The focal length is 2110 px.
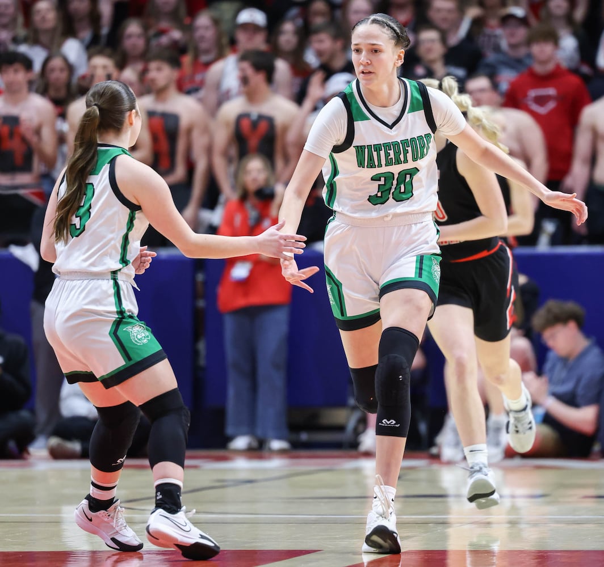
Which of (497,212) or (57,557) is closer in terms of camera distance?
(57,557)

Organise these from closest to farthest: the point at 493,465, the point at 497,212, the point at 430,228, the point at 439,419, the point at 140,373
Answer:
the point at 140,373 → the point at 430,228 → the point at 497,212 → the point at 493,465 → the point at 439,419

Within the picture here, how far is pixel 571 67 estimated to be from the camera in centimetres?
2298

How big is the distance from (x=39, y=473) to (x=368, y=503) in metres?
4.30

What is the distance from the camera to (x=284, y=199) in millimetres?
9555

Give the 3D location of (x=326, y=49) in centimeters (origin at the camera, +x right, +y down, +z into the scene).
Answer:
(26, -250, 2244)

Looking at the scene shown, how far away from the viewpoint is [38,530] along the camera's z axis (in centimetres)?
985

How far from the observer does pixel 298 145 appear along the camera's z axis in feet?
69.5

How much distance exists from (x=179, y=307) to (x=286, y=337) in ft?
3.82

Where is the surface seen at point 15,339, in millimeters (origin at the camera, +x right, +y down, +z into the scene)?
(-2489, 485, 18266)

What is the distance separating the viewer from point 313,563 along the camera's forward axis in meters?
7.82

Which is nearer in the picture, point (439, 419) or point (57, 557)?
point (57, 557)

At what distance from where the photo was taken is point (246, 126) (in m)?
21.0

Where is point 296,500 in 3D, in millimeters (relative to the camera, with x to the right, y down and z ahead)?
(-31, 1265, 12273)

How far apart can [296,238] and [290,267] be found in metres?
0.36

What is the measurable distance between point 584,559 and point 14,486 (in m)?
6.70

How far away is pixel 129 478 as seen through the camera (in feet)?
49.2

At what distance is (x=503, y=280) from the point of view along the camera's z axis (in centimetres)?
1223

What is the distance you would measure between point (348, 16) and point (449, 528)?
1443 cm

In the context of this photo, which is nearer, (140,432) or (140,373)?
(140,373)

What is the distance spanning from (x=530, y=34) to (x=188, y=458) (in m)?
6.27

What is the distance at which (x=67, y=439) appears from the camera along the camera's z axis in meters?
18.2

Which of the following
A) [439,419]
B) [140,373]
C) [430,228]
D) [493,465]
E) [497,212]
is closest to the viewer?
[140,373]
